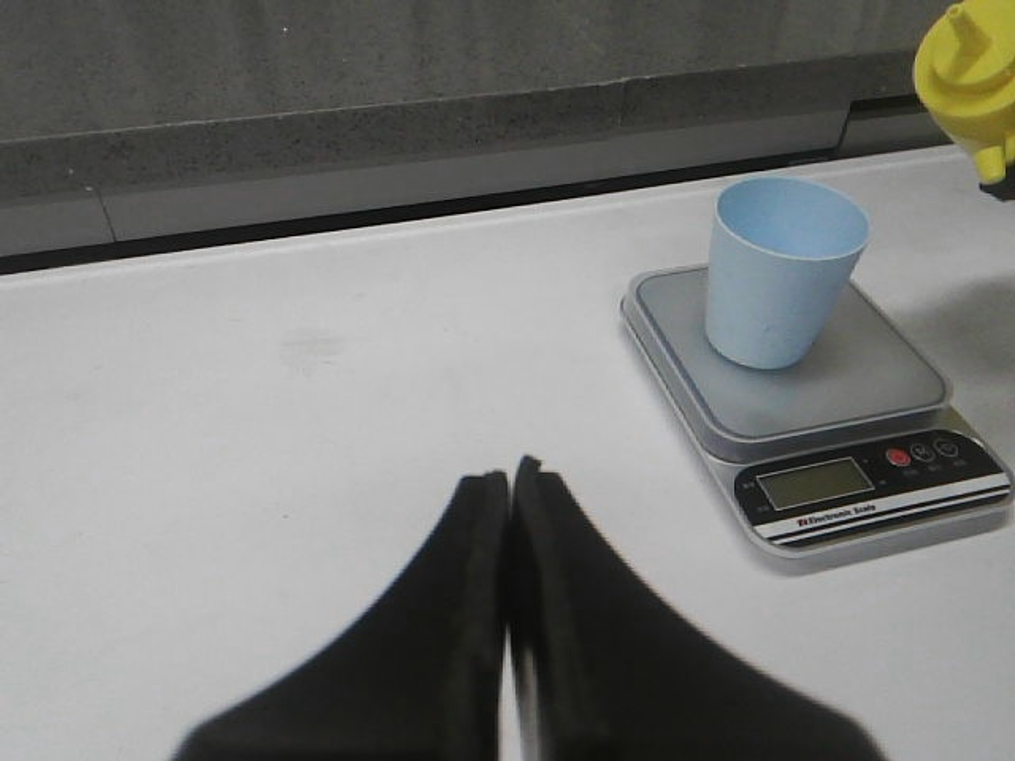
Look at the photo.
what depth is the scale located at (x=841, y=455) at
No need to be exact. Reply in plain English.
Answer: The scene depth at the scale located at (x=841, y=455) is 16 inches.
i wonder if the cup located at (x=790, y=237) is wider than 1 inch
Answer yes or no.
Answer: Yes.
distance camera the yellow squeeze bottle located at (x=963, y=70)
No need to be exact. Reply in plain English.
Answer: Seen from the camera, the yellow squeeze bottle located at (x=963, y=70) lies at a depth of 14 inches.
How long does the cup located at (x=790, y=237) measure from end to end? No need to be exact. Reply in plain English.
Answer: The physical length of the cup located at (x=790, y=237) comes to roughly 4 inches.
